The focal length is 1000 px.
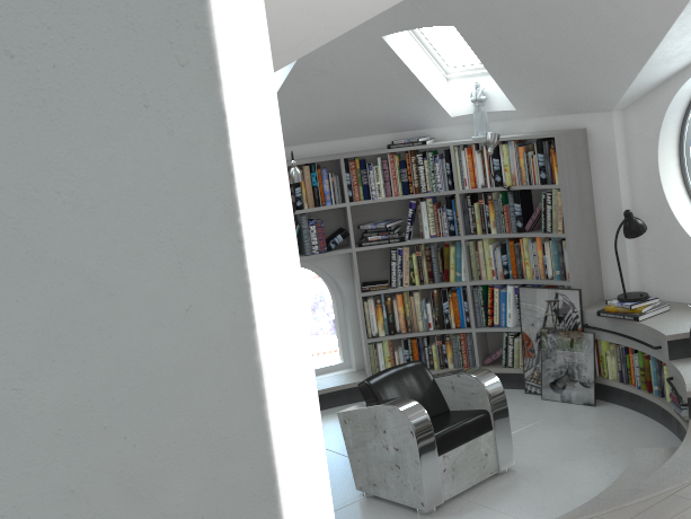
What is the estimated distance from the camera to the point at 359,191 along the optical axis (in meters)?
8.28

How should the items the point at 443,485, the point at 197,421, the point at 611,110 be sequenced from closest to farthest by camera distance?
the point at 197,421 < the point at 443,485 < the point at 611,110

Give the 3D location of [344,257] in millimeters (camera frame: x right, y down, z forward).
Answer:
(-6, -17, 8594)

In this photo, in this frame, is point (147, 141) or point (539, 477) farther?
point (539, 477)

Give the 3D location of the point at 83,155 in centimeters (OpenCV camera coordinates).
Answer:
(-61, -25, 239)

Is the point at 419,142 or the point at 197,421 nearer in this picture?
the point at 197,421

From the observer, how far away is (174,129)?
2.51 meters

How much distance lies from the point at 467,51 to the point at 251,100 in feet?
63.7

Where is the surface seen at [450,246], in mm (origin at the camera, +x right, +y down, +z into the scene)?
(864, -106, 8204)

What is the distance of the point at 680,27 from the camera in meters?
5.88

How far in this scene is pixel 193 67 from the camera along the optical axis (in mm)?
2533

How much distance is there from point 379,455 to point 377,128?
3102mm

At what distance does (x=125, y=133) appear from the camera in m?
2.45

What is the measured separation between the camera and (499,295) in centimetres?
809

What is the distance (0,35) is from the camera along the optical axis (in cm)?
227

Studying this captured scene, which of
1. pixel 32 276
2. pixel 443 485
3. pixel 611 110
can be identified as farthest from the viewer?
pixel 611 110

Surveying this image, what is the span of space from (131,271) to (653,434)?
5126mm

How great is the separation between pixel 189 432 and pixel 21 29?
1054mm

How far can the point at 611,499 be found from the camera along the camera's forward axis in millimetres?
5061

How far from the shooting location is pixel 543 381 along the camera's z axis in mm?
7774

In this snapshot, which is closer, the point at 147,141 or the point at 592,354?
the point at 147,141

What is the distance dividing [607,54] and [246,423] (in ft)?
15.2

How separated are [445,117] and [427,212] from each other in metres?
0.80
